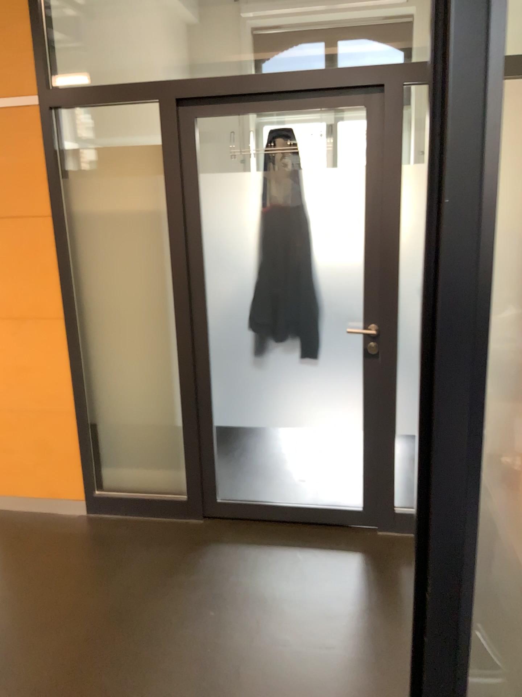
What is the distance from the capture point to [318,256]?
268cm

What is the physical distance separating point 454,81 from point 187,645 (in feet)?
6.98

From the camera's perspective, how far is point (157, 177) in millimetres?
2783

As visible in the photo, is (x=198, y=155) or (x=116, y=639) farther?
(x=198, y=155)

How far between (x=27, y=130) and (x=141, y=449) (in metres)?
1.70

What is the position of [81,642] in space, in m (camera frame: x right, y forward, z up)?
(-0.68, 2.22, -1.15)

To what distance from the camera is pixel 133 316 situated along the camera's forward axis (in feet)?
9.77

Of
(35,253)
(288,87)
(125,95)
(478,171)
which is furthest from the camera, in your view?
(35,253)

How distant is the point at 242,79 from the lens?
254cm

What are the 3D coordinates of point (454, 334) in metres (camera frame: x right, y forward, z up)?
(0.26, 0.78, 0.01)

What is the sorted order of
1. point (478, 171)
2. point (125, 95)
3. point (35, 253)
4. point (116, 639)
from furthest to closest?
point (35, 253), point (125, 95), point (116, 639), point (478, 171)

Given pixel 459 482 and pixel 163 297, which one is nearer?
pixel 459 482

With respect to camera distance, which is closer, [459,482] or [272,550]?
[459,482]

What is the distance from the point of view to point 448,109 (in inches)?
28.9

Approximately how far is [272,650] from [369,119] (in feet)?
7.01

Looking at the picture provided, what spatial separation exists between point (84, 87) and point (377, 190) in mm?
1445

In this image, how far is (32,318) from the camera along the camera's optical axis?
2959mm

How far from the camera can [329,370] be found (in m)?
2.79

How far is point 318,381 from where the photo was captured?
9.23 ft

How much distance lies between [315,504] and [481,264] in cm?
256

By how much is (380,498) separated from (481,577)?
6.83 ft

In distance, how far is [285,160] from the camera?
267cm

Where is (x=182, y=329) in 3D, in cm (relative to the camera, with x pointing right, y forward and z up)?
(-37, 282, 5)
